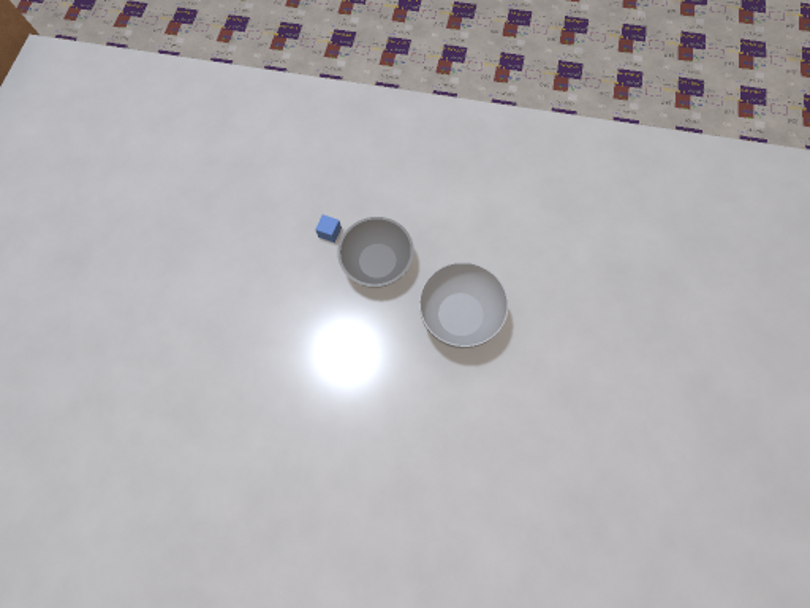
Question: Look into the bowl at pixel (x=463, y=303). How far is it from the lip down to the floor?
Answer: 4 cm

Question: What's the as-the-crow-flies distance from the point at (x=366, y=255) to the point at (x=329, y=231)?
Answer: 5 cm

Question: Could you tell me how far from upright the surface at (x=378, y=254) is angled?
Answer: 90°

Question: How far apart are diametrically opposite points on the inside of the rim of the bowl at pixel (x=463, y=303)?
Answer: 8 cm

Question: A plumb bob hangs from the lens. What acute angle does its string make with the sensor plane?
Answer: 72°

